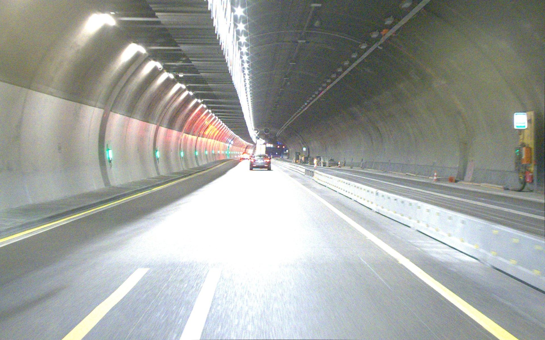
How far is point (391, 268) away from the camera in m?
12.9

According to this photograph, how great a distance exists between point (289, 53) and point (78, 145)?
35.0 m

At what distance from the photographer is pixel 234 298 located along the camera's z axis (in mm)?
10075

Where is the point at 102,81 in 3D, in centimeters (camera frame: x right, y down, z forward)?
(-571, -286, 3296)

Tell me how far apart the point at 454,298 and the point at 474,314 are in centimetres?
95

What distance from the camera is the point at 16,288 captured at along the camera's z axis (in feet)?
35.2

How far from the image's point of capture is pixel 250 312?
9.24 meters

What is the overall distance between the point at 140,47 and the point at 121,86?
2.87 meters

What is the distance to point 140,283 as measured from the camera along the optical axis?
36.6ft

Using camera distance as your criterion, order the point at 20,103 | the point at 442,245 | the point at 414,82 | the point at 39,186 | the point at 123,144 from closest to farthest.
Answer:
the point at 442,245
the point at 20,103
the point at 39,186
the point at 123,144
the point at 414,82

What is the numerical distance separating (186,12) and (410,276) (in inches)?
639

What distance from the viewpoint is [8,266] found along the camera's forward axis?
1269cm

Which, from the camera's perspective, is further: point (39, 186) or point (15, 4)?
point (39, 186)

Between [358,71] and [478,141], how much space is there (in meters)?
19.6

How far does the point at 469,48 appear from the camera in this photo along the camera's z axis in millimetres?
39951

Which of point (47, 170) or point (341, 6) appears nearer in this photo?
point (47, 170)

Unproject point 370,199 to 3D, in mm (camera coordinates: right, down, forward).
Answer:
(2813, 909, 27461)

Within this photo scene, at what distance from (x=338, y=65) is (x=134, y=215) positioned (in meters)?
48.0

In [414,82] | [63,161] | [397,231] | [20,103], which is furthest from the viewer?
[414,82]

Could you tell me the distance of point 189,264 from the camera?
13.0m

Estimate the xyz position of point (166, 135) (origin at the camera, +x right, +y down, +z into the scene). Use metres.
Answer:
(-6.37, -1.87, 59.46)

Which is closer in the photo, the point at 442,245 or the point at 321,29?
the point at 442,245

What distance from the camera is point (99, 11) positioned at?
25.9 metres
